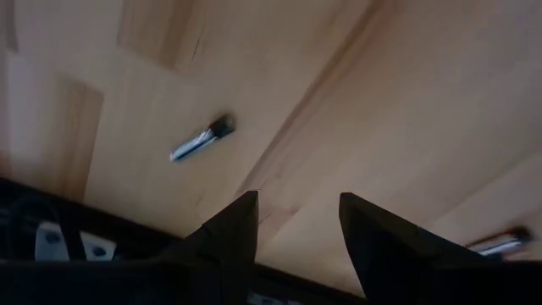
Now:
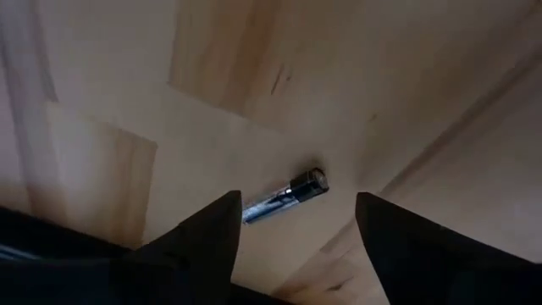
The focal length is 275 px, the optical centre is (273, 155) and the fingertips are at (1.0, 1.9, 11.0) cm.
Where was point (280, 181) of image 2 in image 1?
[203, 125]
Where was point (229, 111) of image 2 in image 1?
[162, 68]
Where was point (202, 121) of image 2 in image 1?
[142, 76]
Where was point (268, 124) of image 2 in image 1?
[192, 78]
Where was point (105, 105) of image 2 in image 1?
[62, 59]
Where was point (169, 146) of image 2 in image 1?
[115, 98]
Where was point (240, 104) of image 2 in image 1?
[171, 62]
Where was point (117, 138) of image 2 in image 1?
[69, 89]
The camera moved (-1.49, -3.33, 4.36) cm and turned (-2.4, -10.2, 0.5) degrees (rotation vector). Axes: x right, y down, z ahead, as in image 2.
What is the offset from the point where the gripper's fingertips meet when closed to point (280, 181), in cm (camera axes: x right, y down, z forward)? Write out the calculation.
In image 1: (203, 125)
Lens distortion: small
With the camera's turn undone = (203, 125) rotated by (2.4, 10.2, -0.5) degrees = (253, 115)
Shift in y = 115 − 181 = -66 px
Pixels from centre = 115 − 155 = -40 px
Depth = (focal length × move down − pixels from centre × move ahead) ÷ shift = (275 × (-3.33) − (-40) × 4.36) ÷ (-66) = (-915.75 − (-174.4)) ÷ (-66) = -741.35 ÷ (-66) = 11.2 cm
Right of the camera = (x − centre x) × depth ÷ focal length = (280 − 273) × 11.2 ÷ 275 = 0.3 cm
Down from the camera = (y − centre y) × depth ÷ focal length = (181 − 155) × 11.2 ÷ 275 = 1.1 cm
Offset = (right, down, depth) − fingertips = (0.3, 1.1, 11.2) − (1.0, 1.9, 11.0) = (-0.7, -0.8, 0.2) cm
If I closed now, would that point be between the fingertips? maybe
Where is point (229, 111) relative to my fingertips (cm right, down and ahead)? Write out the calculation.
In image 1: (162, 68)
Lens distortion: small
With the camera's turn undone = (162, 68) rotated by (2.4, 10.2, -0.5) degrees = (214, 61)
Shift in y = 61 − 111 = -50 px
Pixels from centre = 61 − 155 = -94 px
Depth = (focal length × move down − pixels from centre × move ahead) ÷ shift = (275 × (-3.33) − (-94) × 4.36) ÷ (-50) = (-915.75 − (-409.84)) ÷ (-50) = -505.91 ÷ (-50) = 10.1 cm
Right of the camera = (x − centre x) × depth ÷ focal length = (229 − 273) × 10.1 ÷ 275 = -1.6 cm
Down from the camera = (y − centre y) × depth ÷ focal length = (111 − 155) × 10.1 ÷ 275 = -1.6 cm
Offset = (right, down, depth) − fingertips = (-1.6, -1.6, 10.1) − (1.0, 1.9, 11.0) = (-2.6, -3.5, -0.9) cm
If I closed now, would that point be between the fingertips? no
